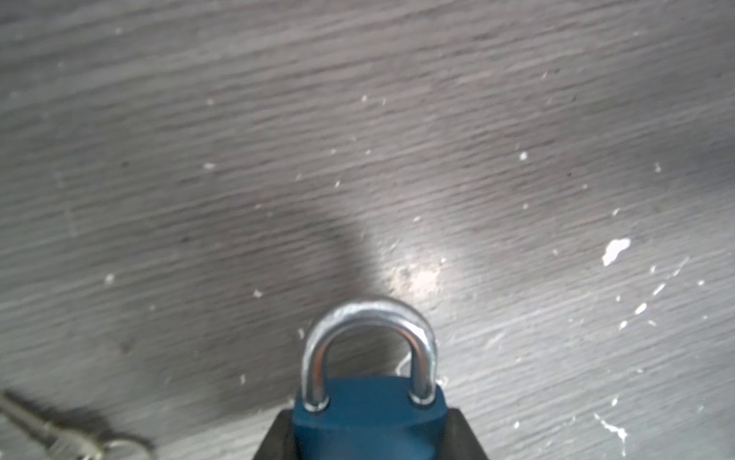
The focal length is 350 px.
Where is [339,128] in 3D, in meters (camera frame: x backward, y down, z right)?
(-0.089, -0.024, -0.007)

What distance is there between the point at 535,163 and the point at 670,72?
0.160ft

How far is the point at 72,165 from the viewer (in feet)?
0.258

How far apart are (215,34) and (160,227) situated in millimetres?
45

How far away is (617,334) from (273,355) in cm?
12.4

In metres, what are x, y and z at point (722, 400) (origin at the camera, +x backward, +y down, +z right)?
(-0.154, 0.071, 0.158)

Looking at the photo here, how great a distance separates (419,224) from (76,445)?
11.0 cm

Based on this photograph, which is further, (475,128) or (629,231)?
(629,231)

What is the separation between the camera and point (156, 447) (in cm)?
10.2

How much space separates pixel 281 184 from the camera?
0.089 metres

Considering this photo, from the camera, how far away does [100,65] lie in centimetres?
7.5

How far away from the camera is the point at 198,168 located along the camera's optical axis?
0.277 feet

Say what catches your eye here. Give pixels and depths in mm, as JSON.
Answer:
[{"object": "loose key", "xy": [33, 421], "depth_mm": 91}, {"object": "small blue padlock", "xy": [367, 452], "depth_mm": 81}, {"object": "wood-grain worktop", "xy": [341, 98], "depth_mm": 87}]

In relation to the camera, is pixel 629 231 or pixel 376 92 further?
pixel 629 231

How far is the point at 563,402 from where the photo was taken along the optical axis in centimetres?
13.3

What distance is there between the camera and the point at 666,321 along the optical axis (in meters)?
0.133

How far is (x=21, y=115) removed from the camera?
74 mm

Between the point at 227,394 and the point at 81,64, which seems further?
the point at 227,394
